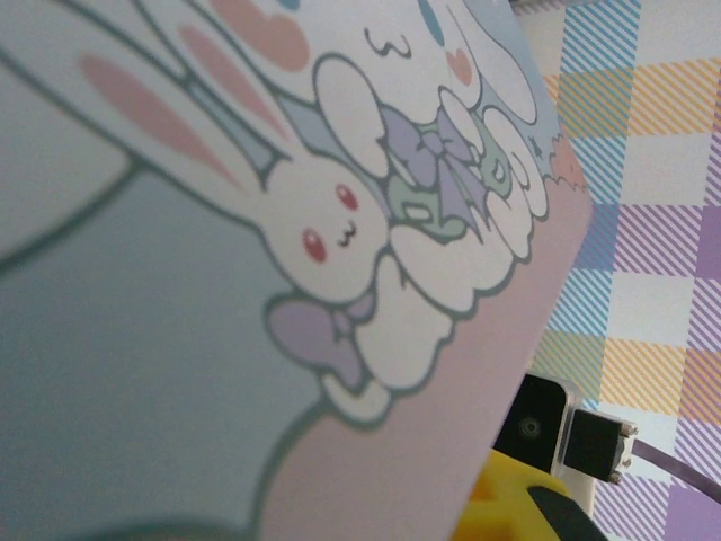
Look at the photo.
<question>Order the spot at pixel (567, 99) and the spot at pixel (536, 390) by distance to the camera: which is closest?
A: the spot at pixel (567, 99)
B: the spot at pixel (536, 390)</question>
<answer>B: the spot at pixel (536, 390)</answer>
<question>How far is the spot at pixel (634, 70) from where the picture was taken?
A: 0.14 meters
B: 0.57 meters
C: 0.07 meters
D: 0.28 meters</question>
<answer>B: 0.57 meters</answer>
<question>Depth estimate for the spot at pixel (614, 306), please.
A: 0.58 meters
B: 0.29 meters</question>
<answer>A: 0.58 meters</answer>
<question>What's the depth to the spot at pixel (676, 132)?
A: 0.55 meters
B: 0.31 meters</question>
<answer>A: 0.55 meters</answer>
<question>Measure the straight-line distance from the spot at pixel (567, 99) to the spot at pixel (614, 306).
A: 0.46 meters
B: 0.12 meters
C: 0.18 meters
D: 0.29 meters</question>
<answer>D: 0.29 meters</answer>
<question>does the spot at pixel (626, 487) exceed 0.3 meters in distance from the camera
A: No
B: Yes</question>
<answer>B: Yes</answer>
